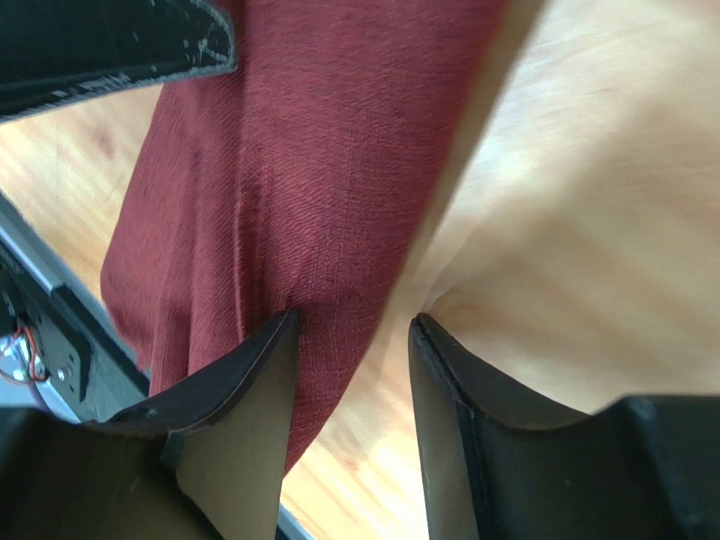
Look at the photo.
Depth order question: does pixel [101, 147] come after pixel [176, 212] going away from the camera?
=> Yes.
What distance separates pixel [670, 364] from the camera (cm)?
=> 11.5
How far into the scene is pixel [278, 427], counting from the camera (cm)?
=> 10.9
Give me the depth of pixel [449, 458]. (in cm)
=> 7.9
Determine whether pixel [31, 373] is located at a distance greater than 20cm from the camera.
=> Yes.
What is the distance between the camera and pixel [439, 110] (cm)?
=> 12.0
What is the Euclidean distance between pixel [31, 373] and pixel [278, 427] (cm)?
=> 38.4
